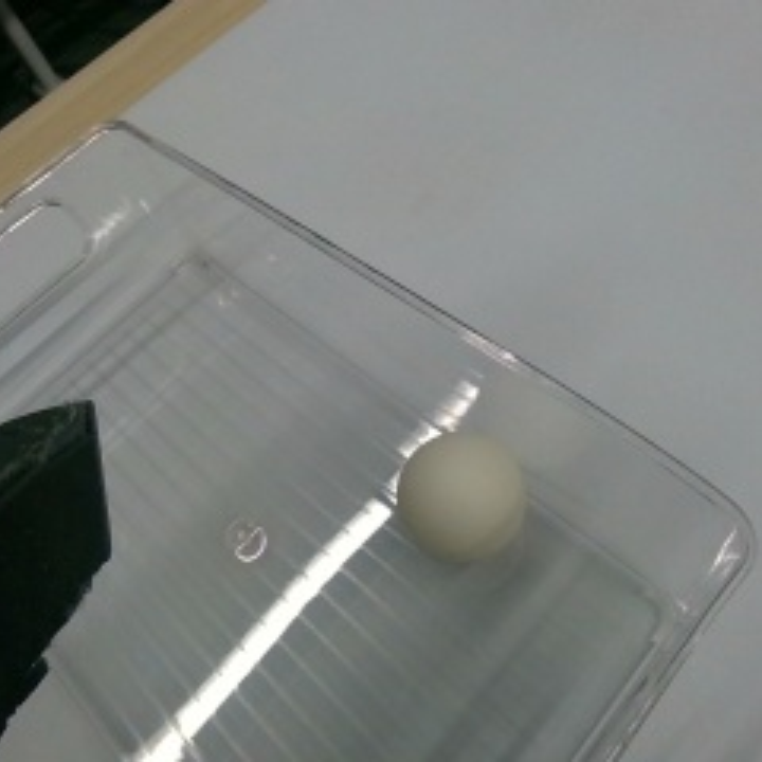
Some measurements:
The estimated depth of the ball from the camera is 9 in.
